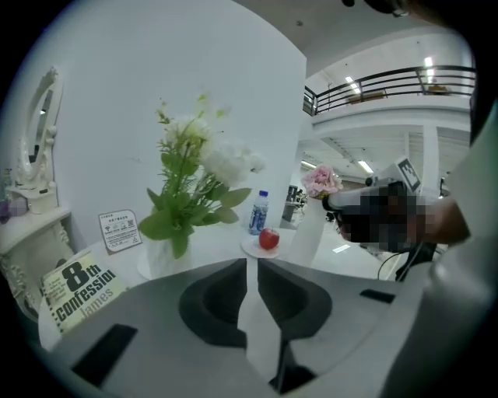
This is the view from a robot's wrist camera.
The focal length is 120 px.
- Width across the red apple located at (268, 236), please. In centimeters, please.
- 7.3 cm
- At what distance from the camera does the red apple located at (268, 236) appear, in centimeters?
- 41.7 cm
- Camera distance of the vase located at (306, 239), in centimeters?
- 33.3 cm
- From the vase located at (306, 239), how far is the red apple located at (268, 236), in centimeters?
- 13.8 cm
